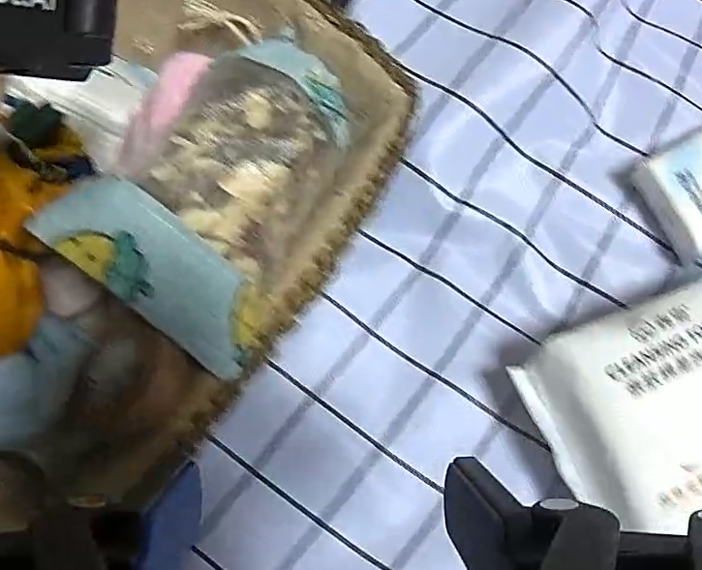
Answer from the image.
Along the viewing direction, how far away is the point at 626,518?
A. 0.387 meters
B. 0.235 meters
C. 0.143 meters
B.
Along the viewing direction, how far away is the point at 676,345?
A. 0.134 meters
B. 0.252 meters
B.
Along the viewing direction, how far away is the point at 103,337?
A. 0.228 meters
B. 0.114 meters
A.
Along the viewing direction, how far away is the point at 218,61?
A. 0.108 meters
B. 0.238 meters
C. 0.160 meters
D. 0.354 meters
B.
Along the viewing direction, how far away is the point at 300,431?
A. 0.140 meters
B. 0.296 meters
B.
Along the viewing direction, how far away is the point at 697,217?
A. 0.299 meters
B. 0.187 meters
A.
